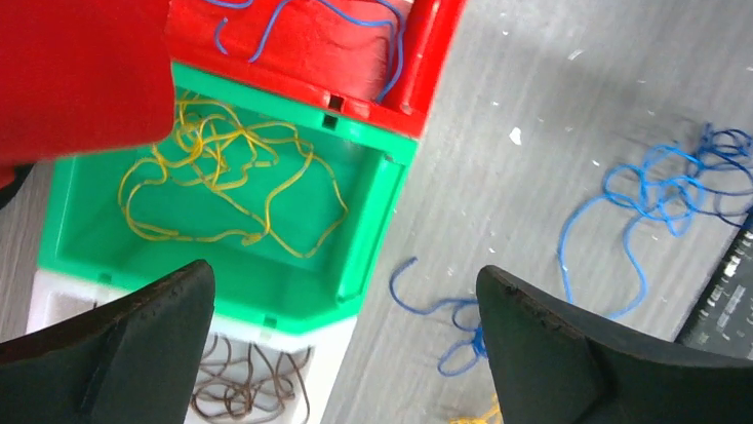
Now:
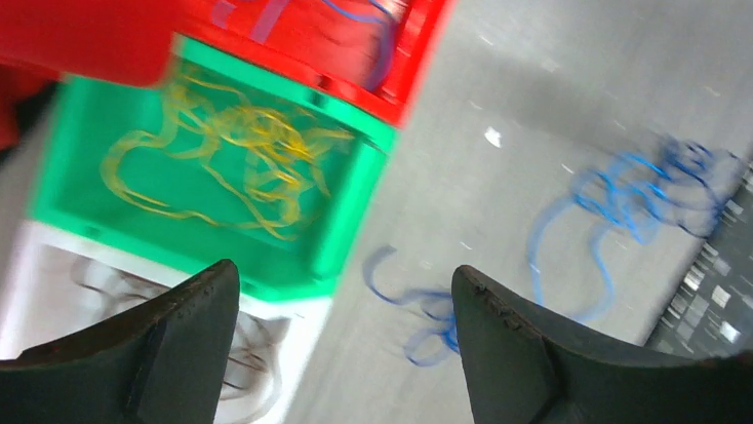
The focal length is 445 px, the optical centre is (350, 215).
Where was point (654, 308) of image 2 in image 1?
[688, 299]
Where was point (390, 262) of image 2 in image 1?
[413, 271]
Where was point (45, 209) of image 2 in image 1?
[57, 260]
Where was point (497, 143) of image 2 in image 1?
[519, 141]
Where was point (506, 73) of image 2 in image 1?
[526, 66]
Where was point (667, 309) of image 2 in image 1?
[702, 299]
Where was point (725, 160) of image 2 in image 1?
out of view
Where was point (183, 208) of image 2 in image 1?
[194, 234]
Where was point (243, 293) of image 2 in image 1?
[267, 327]
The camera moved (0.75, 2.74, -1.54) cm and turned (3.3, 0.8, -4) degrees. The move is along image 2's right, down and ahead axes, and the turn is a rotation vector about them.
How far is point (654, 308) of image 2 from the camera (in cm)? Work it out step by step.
Same point in image 1: (688, 299)
Lens distortion: small
Without the rotation = (688, 299) rotated by (-3.3, -0.8, 4) degrees = (675, 348)
Disparity in y = 348 - 308 = 40 px
Pixels from centre = 348 - 215 = 133 px
Depth = (focal length * move down - pixels from centre * move ahead) / disparity = (445 * 2.74 - 133 * (-1.54)) / 40 = (1219.3 - (-204.82)) / 40 = 1424.12 / 40 = 35.6 cm
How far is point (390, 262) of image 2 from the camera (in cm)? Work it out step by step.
Same point in image 1: (413, 271)
Lens distortion: small
Without the rotation = (413, 271) rotated by (-3.3, -0.8, 4) degrees = (402, 301)
Disparity in y = 301 - 262 = 39 px
Pixels from centre = 301 - 215 = 86 px
Depth = (focal length * move down - pixels from centre * move ahead) / disparity = (445 * 2.74 - 86 * (-1.54)) / 39 = (1219.3 - (-132.44)) / 39 = 1351.74 / 39 = 34.7 cm
